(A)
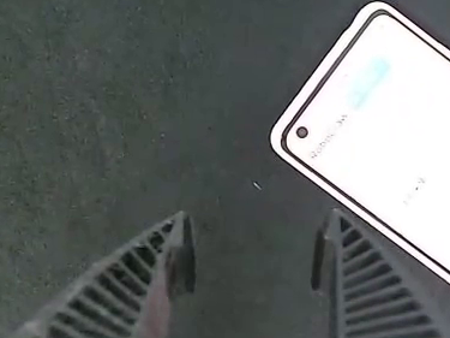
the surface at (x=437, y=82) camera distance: 23cm
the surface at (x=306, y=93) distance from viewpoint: 23cm
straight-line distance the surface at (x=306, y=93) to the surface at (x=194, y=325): 11cm
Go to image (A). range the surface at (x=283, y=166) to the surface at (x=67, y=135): 10cm
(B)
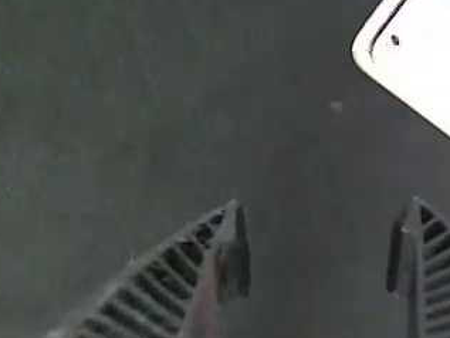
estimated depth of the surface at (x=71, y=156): 24cm
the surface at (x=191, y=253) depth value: 12cm
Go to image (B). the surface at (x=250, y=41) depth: 22cm
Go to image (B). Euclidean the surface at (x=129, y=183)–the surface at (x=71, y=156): 2cm
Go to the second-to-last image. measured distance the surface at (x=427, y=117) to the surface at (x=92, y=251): 16cm
